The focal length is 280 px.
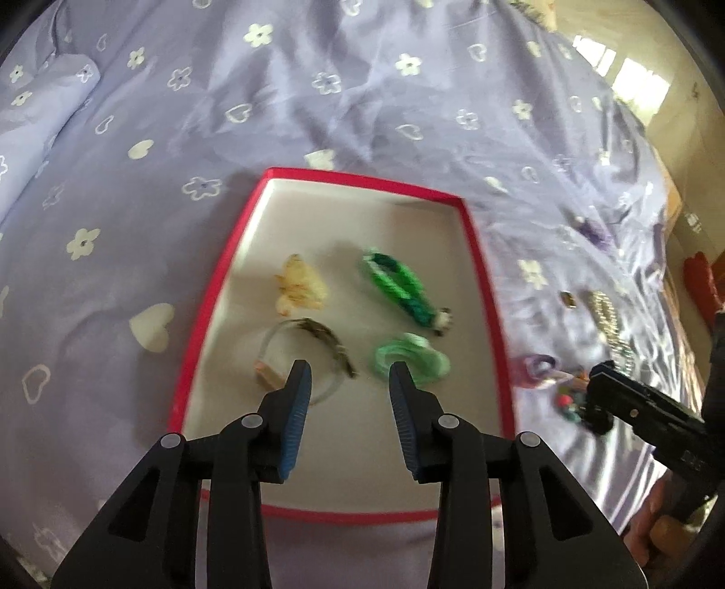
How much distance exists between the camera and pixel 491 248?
276 mm

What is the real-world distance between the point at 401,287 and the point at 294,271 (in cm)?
8.7

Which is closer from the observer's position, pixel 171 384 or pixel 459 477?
pixel 459 477

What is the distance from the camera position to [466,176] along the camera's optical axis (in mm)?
325

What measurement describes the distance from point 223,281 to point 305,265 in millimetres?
63

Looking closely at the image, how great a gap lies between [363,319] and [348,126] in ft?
0.914

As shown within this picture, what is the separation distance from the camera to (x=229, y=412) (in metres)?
0.152

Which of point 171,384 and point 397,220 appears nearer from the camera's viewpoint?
point 171,384

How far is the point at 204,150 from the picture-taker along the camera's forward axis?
26.8cm

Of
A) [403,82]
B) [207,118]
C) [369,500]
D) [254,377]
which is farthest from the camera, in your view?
[403,82]

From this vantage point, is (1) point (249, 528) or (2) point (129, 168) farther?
(2) point (129, 168)

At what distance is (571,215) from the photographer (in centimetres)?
38.3

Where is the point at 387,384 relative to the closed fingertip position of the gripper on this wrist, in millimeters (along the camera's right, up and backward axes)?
(25, -23, -50)

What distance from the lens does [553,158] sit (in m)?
0.408

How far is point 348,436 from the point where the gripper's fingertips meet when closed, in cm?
5.8

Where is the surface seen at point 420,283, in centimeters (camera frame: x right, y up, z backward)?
(6.0, 1.2, -23.3)

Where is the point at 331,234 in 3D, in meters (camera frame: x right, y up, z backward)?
(-0.016, 0.058, -0.248)

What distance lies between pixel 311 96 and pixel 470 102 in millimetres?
276

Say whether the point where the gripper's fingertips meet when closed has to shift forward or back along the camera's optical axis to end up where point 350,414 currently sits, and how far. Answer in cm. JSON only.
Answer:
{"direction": "forward", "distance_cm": 3.6}

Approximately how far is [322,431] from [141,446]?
0.121 metres

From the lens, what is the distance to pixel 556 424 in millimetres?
174

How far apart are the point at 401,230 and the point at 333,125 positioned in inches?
7.56

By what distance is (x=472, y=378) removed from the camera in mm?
191

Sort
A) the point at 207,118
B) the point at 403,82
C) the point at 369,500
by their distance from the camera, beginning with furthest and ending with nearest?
the point at 403,82 → the point at 207,118 → the point at 369,500

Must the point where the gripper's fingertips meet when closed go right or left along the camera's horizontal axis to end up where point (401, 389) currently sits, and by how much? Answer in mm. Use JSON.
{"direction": "right", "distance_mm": 19}

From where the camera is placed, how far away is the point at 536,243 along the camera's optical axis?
29.6cm

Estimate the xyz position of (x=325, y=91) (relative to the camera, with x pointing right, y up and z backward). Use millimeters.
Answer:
(-35, 302, -328)
